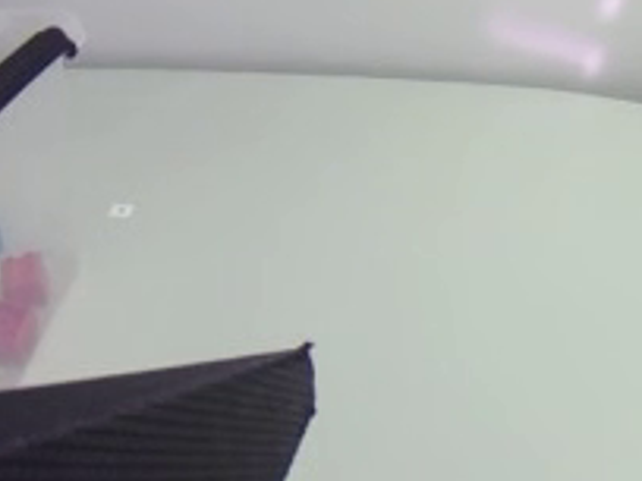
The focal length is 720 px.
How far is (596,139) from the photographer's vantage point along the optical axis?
63.8cm

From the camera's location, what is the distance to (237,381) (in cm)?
9.1

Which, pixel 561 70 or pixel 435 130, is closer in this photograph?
pixel 435 130

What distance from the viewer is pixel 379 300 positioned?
471 mm

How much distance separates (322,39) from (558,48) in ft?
0.84

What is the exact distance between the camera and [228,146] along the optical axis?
638 mm

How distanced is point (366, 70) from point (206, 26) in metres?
0.18

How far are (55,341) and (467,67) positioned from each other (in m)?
0.51

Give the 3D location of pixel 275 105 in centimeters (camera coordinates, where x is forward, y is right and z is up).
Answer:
(70.1, -4.8, 13.1)

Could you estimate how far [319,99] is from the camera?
0.71 metres

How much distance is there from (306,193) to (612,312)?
25.5 cm

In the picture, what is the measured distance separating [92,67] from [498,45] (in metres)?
0.46

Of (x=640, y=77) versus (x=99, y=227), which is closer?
(x=99, y=227)

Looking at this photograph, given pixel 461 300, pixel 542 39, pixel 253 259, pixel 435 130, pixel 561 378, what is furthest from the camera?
pixel 542 39

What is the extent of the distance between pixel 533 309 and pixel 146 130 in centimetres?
39.8

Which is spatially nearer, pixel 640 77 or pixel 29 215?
pixel 29 215

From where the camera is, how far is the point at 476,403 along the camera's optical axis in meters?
0.40

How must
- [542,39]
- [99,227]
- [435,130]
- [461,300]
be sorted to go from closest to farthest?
[461,300] → [99,227] → [435,130] → [542,39]

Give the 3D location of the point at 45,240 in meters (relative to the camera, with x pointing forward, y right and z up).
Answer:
(0.532, -0.218, -0.003)

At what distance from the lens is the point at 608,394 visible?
0.39m

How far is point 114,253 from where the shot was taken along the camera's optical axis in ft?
1.70

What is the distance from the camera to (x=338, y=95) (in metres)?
0.71

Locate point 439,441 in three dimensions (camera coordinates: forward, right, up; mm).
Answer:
(378, 60, -110)
